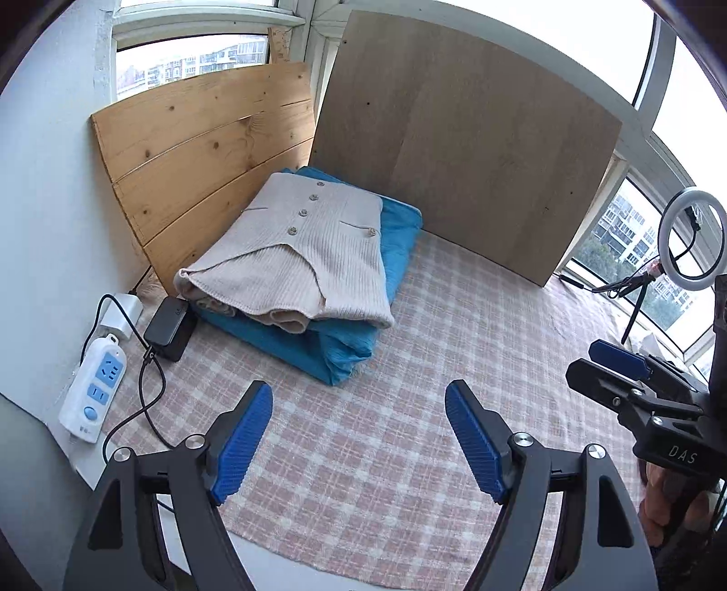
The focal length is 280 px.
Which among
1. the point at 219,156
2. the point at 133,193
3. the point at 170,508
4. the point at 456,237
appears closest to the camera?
the point at 170,508

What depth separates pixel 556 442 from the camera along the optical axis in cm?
28.1

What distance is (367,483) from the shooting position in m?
0.243

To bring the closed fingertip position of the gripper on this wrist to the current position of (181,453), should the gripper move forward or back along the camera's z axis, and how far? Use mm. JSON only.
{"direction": "back", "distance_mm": 68}

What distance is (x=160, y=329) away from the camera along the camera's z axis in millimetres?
266

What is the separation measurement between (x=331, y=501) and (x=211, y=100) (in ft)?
1.669

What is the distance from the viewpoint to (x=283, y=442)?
9.94 inches

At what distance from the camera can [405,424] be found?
289mm

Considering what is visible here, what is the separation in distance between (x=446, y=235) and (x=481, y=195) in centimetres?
10.8

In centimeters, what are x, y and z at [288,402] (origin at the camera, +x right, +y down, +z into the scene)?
(-7.4, 10.0, 27.9)

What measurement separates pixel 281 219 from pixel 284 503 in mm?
347

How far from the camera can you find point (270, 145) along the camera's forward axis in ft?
1.379

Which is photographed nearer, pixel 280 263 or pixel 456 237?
pixel 280 263

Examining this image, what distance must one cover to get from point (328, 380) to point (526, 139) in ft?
1.636

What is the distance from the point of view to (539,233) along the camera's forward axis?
446 millimetres

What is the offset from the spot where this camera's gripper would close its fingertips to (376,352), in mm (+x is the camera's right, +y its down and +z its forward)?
(22, 19, 208)

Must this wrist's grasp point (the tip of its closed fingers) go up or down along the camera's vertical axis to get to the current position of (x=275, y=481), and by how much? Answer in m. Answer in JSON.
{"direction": "down", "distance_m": 0.133}

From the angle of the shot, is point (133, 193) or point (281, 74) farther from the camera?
point (281, 74)

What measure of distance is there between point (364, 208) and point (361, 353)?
0.226 metres

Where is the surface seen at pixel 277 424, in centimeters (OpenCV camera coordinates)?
(-8.4, 12.0, 26.3)

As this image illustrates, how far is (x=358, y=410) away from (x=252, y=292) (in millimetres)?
174

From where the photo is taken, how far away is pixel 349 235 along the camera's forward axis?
36.8cm

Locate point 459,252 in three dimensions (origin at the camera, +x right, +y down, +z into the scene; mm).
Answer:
(189, -103, 497)

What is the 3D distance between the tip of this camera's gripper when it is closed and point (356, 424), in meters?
0.174

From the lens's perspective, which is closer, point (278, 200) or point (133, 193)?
point (133, 193)

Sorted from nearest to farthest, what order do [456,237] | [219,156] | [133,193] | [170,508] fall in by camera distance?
1. [170,508]
2. [133,193]
3. [219,156]
4. [456,237]

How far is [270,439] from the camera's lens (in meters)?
0.251
